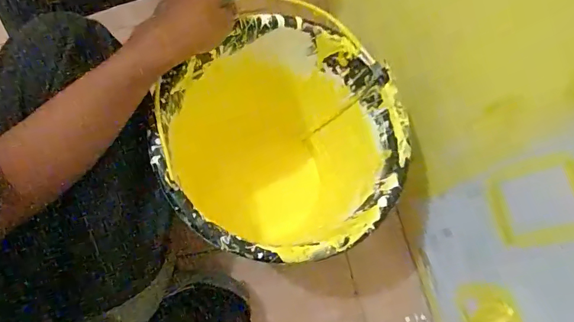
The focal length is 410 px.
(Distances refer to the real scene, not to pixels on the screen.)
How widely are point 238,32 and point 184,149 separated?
237mm

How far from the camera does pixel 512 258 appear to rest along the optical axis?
511 mm

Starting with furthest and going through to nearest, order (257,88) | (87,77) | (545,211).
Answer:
(257,88) > (545,211) > (87,77)

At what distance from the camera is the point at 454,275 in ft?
1.823

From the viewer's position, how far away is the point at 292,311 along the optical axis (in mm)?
591

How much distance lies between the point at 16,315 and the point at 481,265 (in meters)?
0.516

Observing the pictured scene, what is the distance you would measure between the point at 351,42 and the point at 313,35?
45mm

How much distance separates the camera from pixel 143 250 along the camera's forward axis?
428 mm

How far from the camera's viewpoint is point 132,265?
0.419 metres

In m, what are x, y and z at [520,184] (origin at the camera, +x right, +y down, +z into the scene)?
(0.224, 0.026, 0.452)

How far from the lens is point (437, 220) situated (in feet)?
1.923

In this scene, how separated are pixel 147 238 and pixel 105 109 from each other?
5.74 inches

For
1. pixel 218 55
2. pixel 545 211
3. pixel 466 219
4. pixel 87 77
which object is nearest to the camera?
pixel 87 77

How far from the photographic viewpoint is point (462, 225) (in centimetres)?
56.1

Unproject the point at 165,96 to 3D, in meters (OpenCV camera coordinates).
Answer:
(-0.135, -0.071, 0.447)

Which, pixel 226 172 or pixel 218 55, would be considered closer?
pixel 218 55

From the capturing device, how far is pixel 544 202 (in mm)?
438

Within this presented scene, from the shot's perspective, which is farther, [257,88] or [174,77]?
[257,88]

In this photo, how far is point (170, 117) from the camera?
17.91 inches

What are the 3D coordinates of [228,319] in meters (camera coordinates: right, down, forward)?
(-0.071, 0.188, 0.468)

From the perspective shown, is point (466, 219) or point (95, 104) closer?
point (95, 104)

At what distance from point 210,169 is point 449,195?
347mm

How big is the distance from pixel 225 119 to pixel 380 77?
241 millimetres
